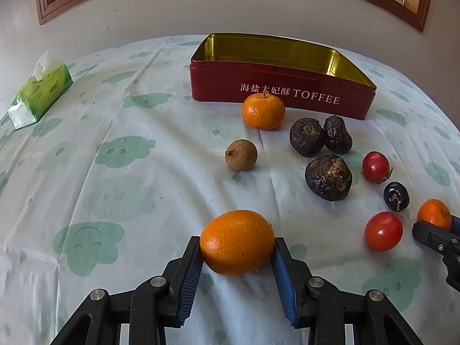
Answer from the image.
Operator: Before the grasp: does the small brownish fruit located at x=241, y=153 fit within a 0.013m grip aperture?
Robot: no
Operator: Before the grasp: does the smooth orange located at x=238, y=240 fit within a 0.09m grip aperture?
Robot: yes
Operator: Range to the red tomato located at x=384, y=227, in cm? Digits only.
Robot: 11.5
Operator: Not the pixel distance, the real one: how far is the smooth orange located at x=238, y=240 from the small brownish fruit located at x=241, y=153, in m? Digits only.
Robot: 0.075
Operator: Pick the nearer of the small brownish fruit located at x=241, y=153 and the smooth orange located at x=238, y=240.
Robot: smooth orange
